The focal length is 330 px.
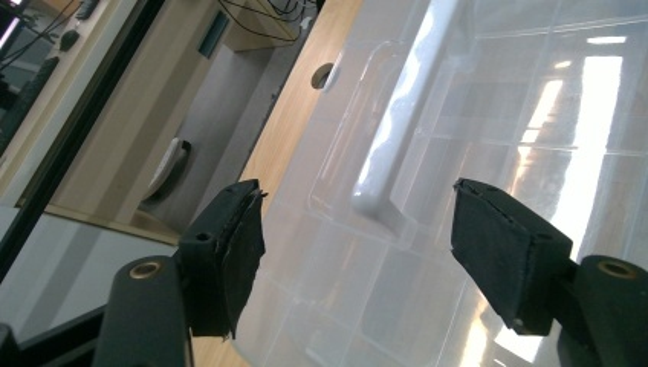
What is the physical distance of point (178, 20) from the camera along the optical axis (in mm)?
1326

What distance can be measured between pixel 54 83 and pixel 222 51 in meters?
1.161

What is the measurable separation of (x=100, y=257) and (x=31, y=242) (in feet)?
0.708

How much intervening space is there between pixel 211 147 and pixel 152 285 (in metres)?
1.837

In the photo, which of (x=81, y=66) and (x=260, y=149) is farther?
(x=81, y=66)

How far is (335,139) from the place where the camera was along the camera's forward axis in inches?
9.00

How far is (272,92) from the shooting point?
166.2 cm

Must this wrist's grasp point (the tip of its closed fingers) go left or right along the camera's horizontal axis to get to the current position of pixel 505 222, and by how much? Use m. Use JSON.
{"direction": "right", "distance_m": 0.033}

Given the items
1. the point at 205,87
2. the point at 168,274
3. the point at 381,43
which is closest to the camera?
the point at 168,274

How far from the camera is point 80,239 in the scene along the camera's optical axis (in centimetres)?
118.9

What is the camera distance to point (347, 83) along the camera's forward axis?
0.778 ft

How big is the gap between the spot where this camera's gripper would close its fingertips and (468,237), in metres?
0.037

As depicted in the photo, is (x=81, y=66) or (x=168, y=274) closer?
(x=168, y=274)

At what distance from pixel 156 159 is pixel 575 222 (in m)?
1.444

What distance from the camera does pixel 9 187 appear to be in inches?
40.66

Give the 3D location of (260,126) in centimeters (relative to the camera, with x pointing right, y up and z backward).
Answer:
(-31.4, 27.8, -162.2)

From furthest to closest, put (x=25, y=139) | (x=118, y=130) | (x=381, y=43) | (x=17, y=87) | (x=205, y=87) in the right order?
(x=205, y=87), (x=17, y=87), (x=118, y=130), (x=25, y=139), (x=381, y=43)

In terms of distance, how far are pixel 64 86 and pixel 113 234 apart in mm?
552

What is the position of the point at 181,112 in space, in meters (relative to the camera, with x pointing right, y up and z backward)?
(-0.613, 0.302, -1.410)

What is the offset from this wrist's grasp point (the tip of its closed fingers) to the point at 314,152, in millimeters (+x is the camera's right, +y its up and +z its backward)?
(-17, 29, -115)

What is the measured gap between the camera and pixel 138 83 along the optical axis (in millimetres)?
1271

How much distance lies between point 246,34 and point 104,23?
764 millimetres

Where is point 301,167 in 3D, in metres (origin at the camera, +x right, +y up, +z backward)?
(-0.016, 0.011, -0.226)

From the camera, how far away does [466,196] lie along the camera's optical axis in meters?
0.095

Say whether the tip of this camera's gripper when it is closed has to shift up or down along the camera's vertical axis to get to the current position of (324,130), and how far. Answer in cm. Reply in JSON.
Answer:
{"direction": "up", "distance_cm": 4.4}

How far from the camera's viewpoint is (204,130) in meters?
1.910

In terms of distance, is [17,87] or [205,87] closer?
[17,87]
